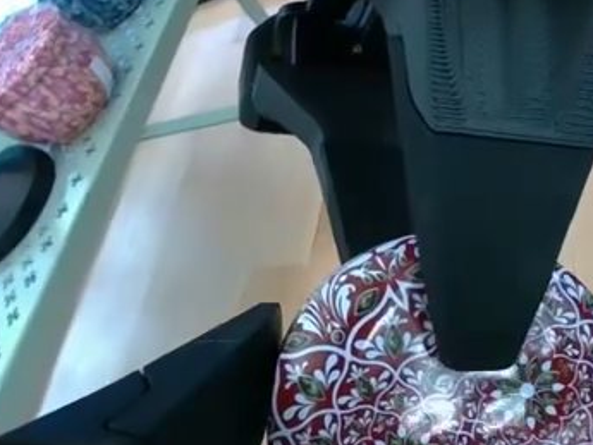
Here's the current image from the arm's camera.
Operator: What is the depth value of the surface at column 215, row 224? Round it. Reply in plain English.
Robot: Maybe 17 in.
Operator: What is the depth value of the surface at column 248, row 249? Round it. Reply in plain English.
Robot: Maybe 15 in.
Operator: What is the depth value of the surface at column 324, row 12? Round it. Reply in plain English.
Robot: Maybe 6 in.
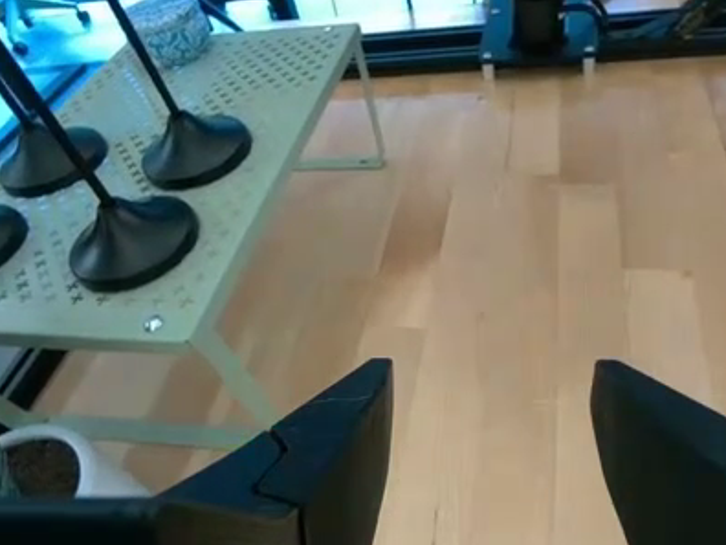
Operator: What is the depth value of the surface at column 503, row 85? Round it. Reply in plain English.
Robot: Maybe 25 in.
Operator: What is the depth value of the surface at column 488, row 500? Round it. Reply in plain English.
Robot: Maybe 13 in.
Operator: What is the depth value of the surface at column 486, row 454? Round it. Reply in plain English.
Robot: Maybe 14 in.
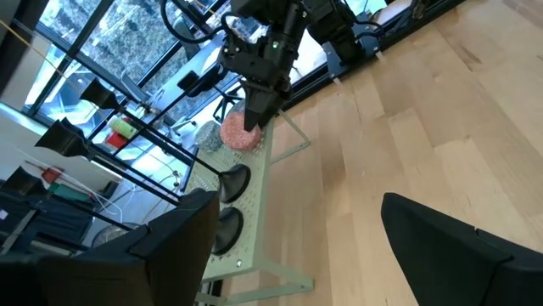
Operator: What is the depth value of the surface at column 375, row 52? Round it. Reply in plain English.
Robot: Maybe 24 in.
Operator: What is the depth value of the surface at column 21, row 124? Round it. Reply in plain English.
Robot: Maybe 143 in.
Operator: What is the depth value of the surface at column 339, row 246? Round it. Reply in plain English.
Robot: Maybe 16 in.
